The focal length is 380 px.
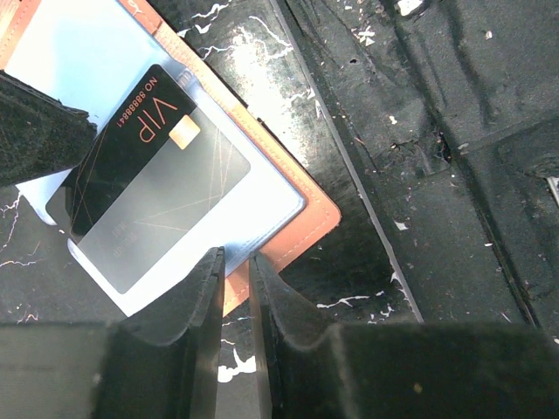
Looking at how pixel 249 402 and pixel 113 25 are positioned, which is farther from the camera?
pixel 249 402

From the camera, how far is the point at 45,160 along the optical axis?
0.297ft

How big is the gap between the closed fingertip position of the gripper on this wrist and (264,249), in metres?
0.012

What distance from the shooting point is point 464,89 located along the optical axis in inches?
5.13

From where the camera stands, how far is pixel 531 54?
12.3 centimetres

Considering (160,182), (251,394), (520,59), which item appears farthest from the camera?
(251,394)

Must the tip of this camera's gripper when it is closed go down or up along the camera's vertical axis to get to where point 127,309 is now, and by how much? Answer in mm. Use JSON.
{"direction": "down", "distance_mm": 26}

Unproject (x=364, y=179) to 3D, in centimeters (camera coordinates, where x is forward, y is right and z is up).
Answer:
(14.7, 3.2, 1.1)

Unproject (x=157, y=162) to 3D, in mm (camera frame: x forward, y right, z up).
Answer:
(144, -48, 18)

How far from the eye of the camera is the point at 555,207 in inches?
5.17

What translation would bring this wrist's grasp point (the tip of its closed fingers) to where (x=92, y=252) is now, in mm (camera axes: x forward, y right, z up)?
(12, -66, 0)

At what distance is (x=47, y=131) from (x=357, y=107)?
10.2cm

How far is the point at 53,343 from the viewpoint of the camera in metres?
0.030

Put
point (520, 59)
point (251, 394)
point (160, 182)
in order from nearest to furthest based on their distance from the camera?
point (520, 59) → point (160, 182) → point (251, 394)

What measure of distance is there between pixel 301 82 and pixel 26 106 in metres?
0.090

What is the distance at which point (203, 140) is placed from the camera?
13.9 cm

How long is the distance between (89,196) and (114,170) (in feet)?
0.060

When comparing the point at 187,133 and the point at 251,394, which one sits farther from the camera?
the point at 251,394

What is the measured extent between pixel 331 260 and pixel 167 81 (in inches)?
3.60

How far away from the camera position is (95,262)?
16.1 cm

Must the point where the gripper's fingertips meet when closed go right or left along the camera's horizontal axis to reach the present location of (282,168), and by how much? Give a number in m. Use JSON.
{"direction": "right", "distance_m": 0.019}

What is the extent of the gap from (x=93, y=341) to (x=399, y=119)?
13.2cm

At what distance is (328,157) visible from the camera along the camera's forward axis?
0.463 ft

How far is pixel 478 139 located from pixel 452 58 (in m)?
0.028

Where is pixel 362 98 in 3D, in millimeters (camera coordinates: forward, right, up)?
(140, 29, 40)

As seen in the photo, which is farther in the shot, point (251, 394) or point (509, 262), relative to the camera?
point (251, 394)

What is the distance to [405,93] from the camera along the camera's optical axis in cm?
13.8
